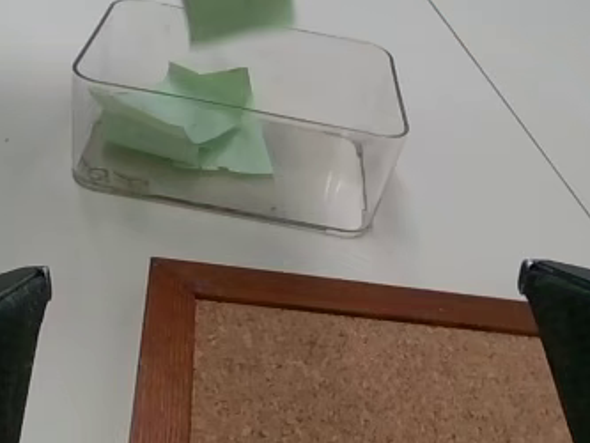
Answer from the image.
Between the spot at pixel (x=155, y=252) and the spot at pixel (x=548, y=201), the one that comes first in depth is the spot at pixel (x=155, y=252).
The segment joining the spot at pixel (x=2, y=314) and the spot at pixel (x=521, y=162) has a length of 36.4 cm.
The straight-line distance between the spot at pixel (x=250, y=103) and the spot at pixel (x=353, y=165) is 8.6 cm.
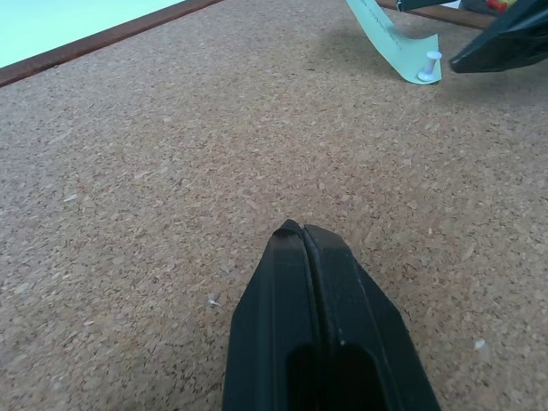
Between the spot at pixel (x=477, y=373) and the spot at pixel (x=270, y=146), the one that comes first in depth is the spot at pixel (x=477, y=373).
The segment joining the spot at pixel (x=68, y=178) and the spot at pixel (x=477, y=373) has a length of 14.5 cm.
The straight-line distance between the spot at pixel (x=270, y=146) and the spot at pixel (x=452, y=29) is 15.4 cm.
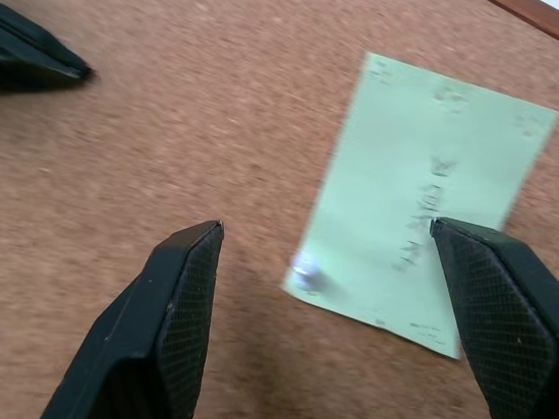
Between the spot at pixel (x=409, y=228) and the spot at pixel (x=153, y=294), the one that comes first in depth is the spot at pixel (x=153, y=294).
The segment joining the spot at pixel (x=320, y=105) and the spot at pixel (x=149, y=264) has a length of 10.2 cm.
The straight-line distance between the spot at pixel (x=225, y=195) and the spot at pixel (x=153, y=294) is 6.9 cm.
